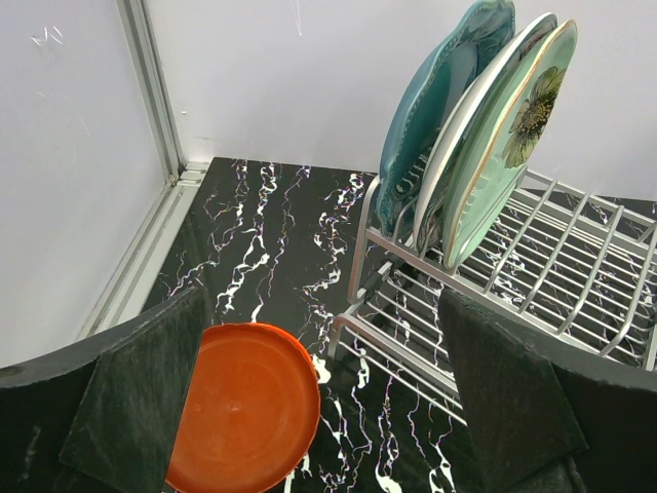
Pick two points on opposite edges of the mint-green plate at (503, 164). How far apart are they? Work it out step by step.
Physical span ≈ 16.2 cm
Edges: (444, 265), (550, 33)
Span in pixels = √((550 − 444)² + (265 − 33)²) = 255 px
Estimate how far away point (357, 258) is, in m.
0.39
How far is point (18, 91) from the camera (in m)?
0.39
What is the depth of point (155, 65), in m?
0.62
